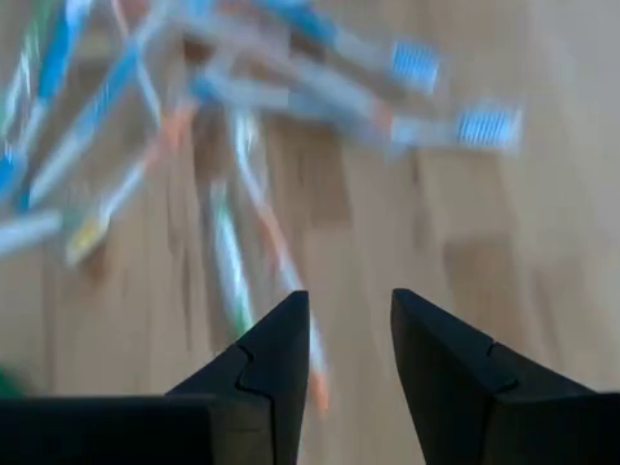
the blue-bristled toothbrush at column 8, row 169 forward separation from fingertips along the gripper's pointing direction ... 14.9 centimeters
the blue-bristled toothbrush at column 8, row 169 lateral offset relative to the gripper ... 19.7 centimeters to the left
